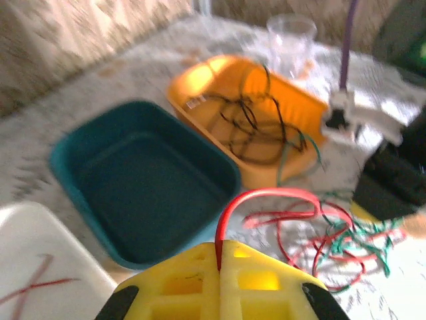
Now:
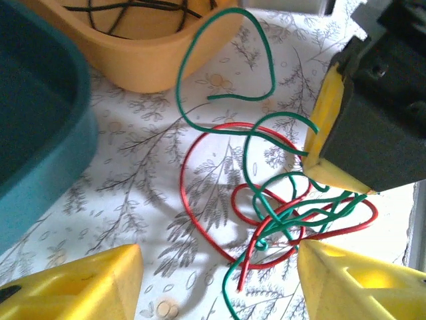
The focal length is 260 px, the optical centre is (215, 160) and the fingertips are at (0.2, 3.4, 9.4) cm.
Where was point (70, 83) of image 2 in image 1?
[230, 184]
